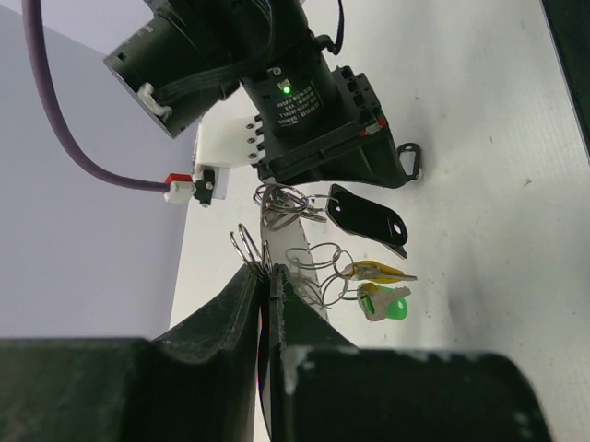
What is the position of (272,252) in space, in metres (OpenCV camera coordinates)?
(-0.009, 0.012, 0.157)

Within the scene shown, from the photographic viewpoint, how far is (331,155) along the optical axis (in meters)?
0.28

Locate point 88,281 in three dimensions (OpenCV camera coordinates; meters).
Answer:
(-0.384, 0.112, 0.725)

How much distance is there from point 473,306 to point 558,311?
55mm

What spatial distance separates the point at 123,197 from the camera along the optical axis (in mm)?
817

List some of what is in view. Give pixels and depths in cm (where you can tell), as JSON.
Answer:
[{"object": "green-tagged key", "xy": [385, 304], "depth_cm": 24.5}, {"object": "yellow-tagged key", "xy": [376, 271]}]

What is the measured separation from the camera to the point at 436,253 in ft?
1.08

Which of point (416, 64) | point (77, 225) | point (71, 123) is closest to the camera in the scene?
point (416, 64)

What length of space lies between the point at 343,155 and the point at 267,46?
10.6 centimetres

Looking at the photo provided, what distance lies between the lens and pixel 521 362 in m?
0.26

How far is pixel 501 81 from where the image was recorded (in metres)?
0.33

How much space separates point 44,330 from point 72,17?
24.46 inches

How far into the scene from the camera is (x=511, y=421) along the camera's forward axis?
0.03 meters

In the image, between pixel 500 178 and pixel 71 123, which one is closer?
pixel 500 178

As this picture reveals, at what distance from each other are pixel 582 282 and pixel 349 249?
0.21 meters

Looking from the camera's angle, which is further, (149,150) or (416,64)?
(149,150)

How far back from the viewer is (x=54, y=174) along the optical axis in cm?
73.9

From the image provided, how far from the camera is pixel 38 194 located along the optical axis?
71.0cm
